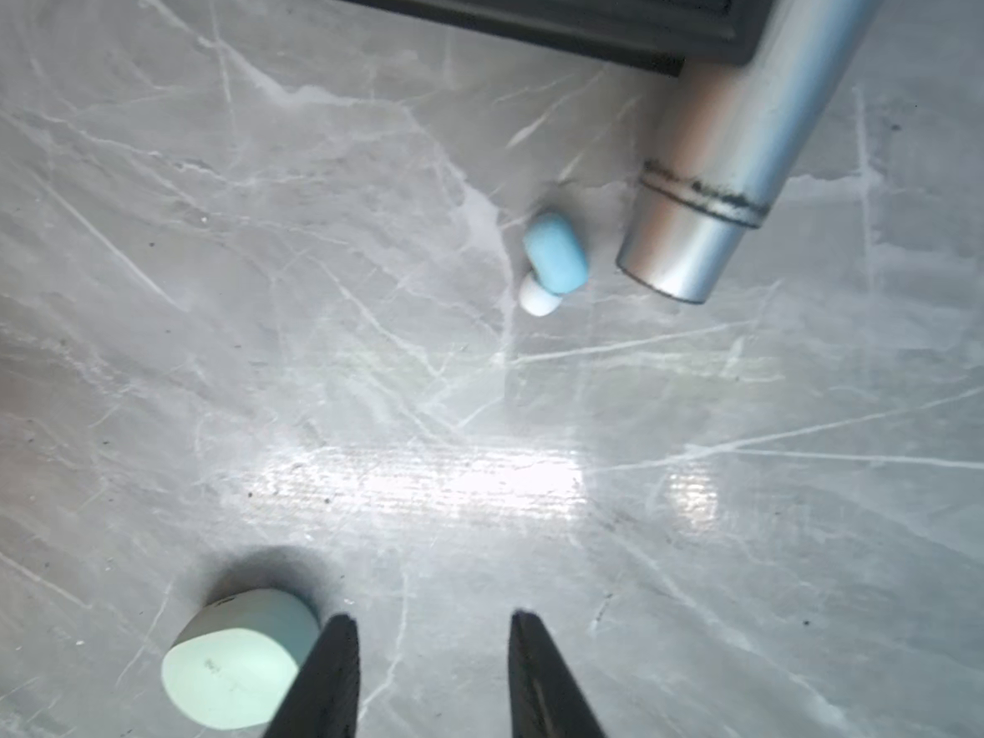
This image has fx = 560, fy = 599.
### To tap the microphone at 733,166 on the edge nearest to the gripper, which edge should the gripper aim for, left or right as seen by the camera?
Left

### Which direction should a lid resting on the microphone at 733,166 be shifted in the image to cover the loose earbud at 552,261 instead, left or right?
Left

